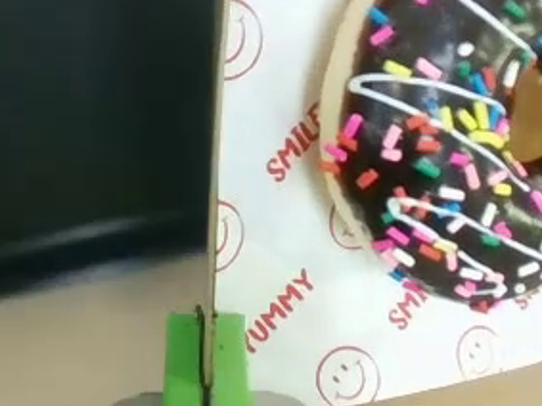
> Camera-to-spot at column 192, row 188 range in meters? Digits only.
0.251
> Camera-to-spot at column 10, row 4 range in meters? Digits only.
0.223
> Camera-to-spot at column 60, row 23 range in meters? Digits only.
0.228
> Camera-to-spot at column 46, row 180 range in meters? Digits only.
0.239
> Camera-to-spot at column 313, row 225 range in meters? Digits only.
0.159
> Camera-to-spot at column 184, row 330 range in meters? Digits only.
0.131
